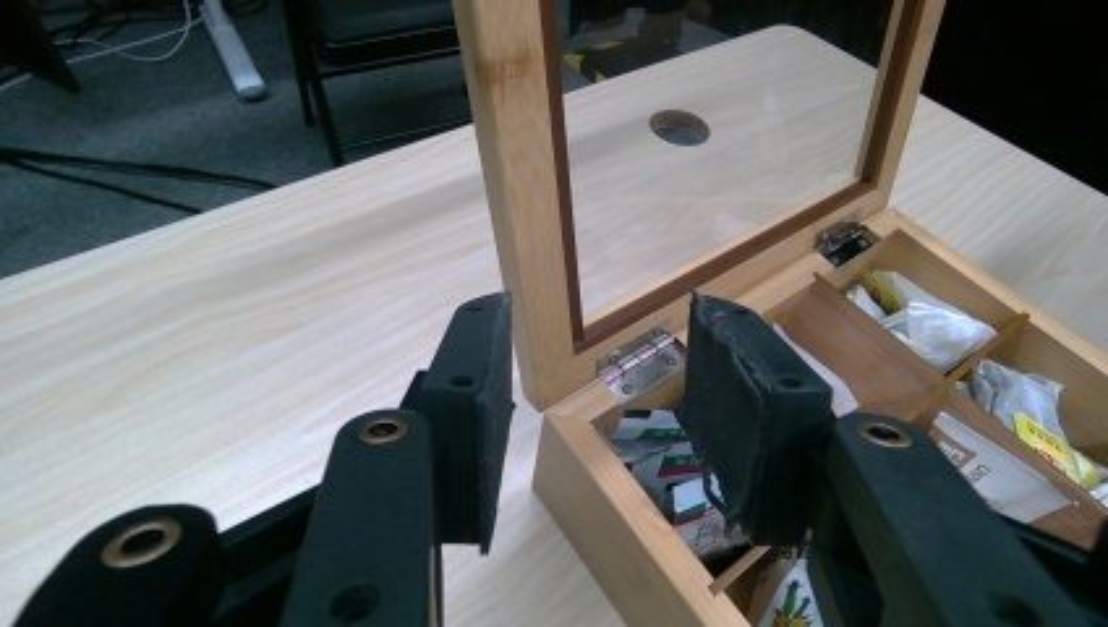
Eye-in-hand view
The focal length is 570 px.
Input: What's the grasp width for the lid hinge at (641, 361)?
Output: roughly 1.7 cm
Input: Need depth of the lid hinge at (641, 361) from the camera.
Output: roughly 22.6 cm
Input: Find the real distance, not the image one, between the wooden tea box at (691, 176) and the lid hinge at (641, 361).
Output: roughly 7.4 cm
